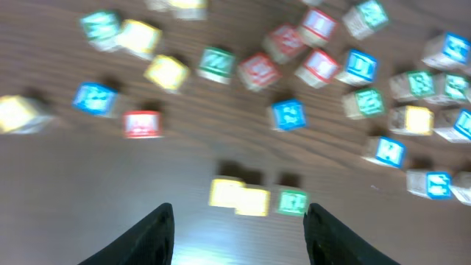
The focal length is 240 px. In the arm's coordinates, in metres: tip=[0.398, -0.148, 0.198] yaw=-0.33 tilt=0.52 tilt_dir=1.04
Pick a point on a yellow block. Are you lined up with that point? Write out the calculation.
Yellow block: pixel (419, 116)
Where the gripper would land: (217, 168)
Offset right in the image ≈ 0.246 m
Offset up in the image ≈ 0.067 m
Image right, in the arm's axes = (cos(yaw), sin(yaw)) = (cos(-0.33), sin(-0.33)) = (0.946, -0.324)
Image up, in the arm's axes = (-sin(yaw), cos(yaw)) = (0.324, 0.946)
Move = offset right · image right + offset up · image up = 0.246 · (0.946, -0.324) + 0.067 · (0.324, 0.946) = (0.254, -0.016) m
New position = tip + move = (0.398, -0.148) + (0.254, -0.016) = (0.652, -0.164) m
Length of the move = √(0.254² + (-0.016)²) = 0.255 m
Lined up (within 0.02 m)? 0.255 ≥ 0.02, so no
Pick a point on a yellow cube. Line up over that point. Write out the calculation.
Yellow cube: pixel (165, 72)
Where the gripper would land: (217, 168)
Offset right in the image ≈ -0.060 m
Offset up in the image ≈ 0.108 m
Image right, in the arm's axes = (cos(yaw), sin(yaw)) = (cos(-0.33), sin(-0.33)) = (0.946, -0.324)
Image up, in the arm's axes = (-sin(yaw), cos(yaw)) = (0.324, 0.946)
Move = offset right · image right + offset up · image up = -0.060 · (0.946, -0.324) + 0.108 · (0.324, 0.946) = (-0.022, 0.122) m
New position = tip + move = (0.398, -0.148) + (-0.022, 0.122) = (0.376, -0.026) m
Length of the move = √((-0.022)² + 0.122²) = 0.124 m
Lined up before the move (within 0.02 m)? 0.124 ≥ 0.02, so no
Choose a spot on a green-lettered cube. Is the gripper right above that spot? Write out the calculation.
Green-lettered cube: pixel (216, 63)
Where the gripper would land: (217, 168)
Offset right in the image ≈ -0.004 m
Offset up in the image ≈ 0.121 m
Image right, in the arm's axes = (cos(yaw), sin(yaw)) = (cos(-0.33), sin(-0.33)) = (0.946, -0.324)
Image up, in the arm's axes = (-sin(yaw), cos(yaw)) = (0.324, 0.946)
Move = offset right · image right + offset up · image up = -0.004 · (0.946, -0.324) + 0.121 · (0.324, 0.946) = (0.035, 0.116) m
New position = tip + move = (0.398, -0.148) + (0.035, 0.116) = (0.433, -0.032) m
Length of the move = √(0.035² + 0.116²) = 0.121 m
Lined up (within 0.02 m)? 0.121 ≥ 0.02, so no
